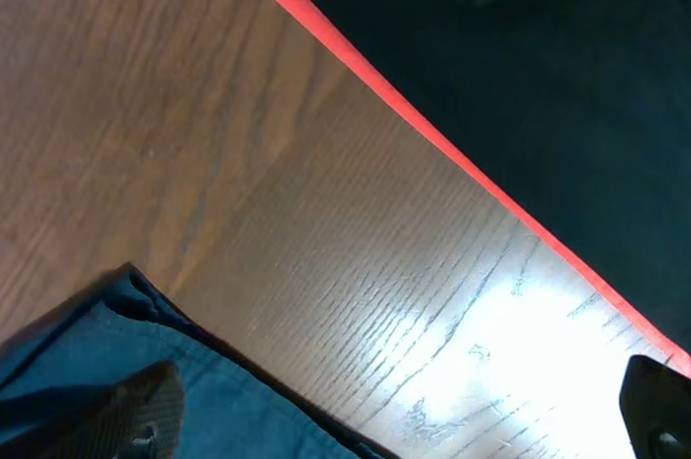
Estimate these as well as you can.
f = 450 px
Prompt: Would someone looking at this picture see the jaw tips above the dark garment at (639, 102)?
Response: No.

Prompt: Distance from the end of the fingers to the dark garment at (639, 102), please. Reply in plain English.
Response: Distance from the fingertips to the dark garment at (639, 102): 24.6 centimetres.

